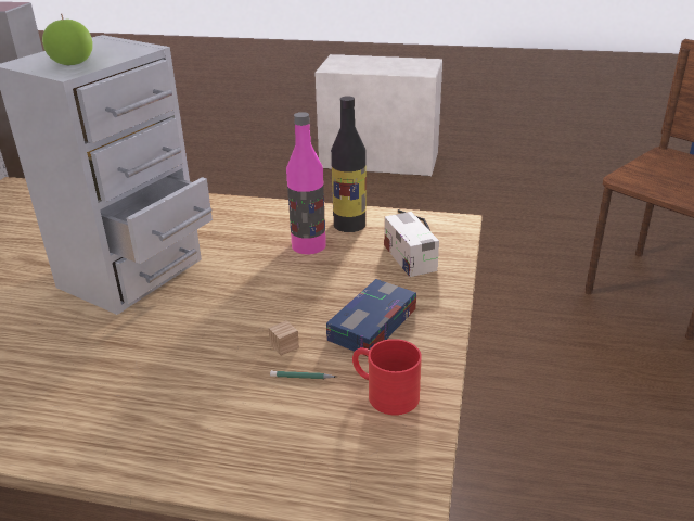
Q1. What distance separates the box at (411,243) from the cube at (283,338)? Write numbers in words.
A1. thirty-five centimetres

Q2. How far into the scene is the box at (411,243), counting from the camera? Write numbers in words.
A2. one hundred forty-two centimetres

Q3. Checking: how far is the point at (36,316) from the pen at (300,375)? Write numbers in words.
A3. fifty-five centimetres

